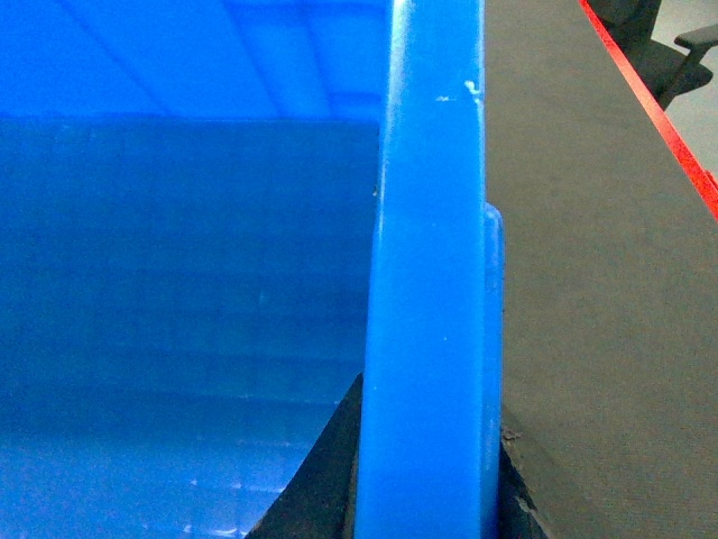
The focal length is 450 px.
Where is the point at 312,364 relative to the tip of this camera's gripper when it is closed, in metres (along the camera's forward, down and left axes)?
(0.125, 0.021, 0.037)

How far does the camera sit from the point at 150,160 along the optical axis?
0.833 ft

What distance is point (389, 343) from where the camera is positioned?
65 mm

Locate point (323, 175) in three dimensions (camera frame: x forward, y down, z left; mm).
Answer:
(243, -56, 24)

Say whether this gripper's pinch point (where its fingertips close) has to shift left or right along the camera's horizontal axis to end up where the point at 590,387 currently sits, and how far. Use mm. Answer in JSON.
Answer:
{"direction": "right", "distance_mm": 190}

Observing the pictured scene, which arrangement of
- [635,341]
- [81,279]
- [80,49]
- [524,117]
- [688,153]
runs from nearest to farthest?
[80,49]
[81,279]
[635,341]
[688,153]
[524,117]

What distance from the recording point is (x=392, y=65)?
0.250 feet

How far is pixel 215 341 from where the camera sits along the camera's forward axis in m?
0.23

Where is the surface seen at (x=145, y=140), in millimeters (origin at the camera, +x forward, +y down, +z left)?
(255, -79, 127)

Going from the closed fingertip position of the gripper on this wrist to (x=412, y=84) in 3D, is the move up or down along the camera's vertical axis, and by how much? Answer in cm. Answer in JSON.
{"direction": "up", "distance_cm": 5.5}

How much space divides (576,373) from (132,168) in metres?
0.39

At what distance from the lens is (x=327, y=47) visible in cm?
18.7

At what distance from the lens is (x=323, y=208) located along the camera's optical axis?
0.792 ft

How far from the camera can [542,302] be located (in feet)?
1.52

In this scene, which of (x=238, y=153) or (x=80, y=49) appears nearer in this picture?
(x=80, y=49)

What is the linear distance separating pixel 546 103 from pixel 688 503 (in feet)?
1.97

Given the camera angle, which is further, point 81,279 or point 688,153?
point 688,153

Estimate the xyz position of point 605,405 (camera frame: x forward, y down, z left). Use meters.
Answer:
(0.386, 0.111, -0.206)

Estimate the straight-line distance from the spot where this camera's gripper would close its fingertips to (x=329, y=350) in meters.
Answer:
0.13

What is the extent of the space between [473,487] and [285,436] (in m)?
0.17

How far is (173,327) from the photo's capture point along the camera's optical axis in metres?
0.24

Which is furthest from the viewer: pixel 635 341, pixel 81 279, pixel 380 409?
pixel 635 341

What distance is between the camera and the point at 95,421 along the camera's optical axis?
0.23 meters

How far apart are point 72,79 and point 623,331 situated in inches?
18.47

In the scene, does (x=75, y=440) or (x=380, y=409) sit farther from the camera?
(x=75, y=440)

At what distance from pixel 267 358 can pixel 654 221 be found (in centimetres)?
49.4

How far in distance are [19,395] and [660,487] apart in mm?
442
